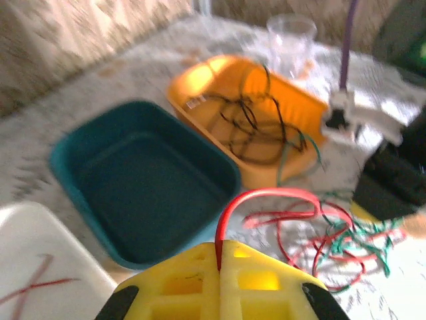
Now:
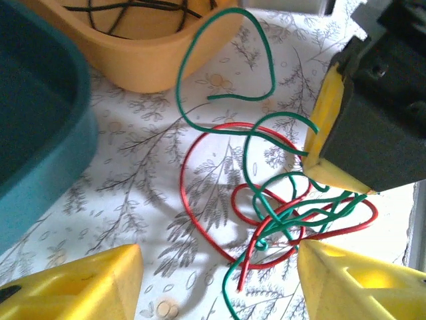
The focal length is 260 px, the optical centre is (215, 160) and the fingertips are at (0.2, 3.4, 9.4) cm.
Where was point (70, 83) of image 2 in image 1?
[230, 184]
